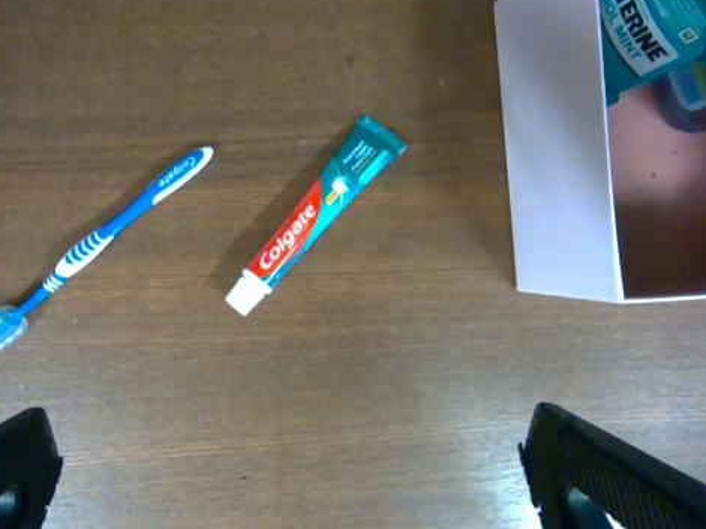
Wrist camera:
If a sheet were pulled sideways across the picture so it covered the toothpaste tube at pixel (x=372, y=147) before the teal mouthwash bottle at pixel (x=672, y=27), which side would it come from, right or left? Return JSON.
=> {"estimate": "left"}
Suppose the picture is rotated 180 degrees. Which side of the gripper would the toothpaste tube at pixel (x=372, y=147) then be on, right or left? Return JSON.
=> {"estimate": "left"}
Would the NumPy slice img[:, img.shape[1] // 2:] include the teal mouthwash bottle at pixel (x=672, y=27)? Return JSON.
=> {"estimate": "yes"}
